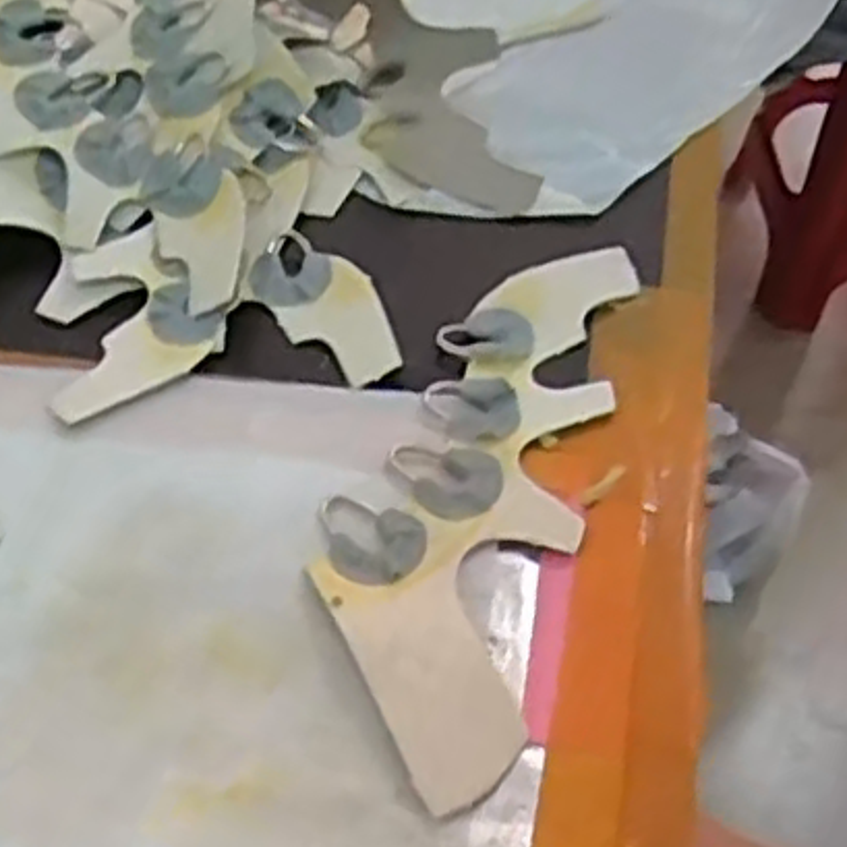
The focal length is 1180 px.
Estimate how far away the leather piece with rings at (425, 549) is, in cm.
40.2
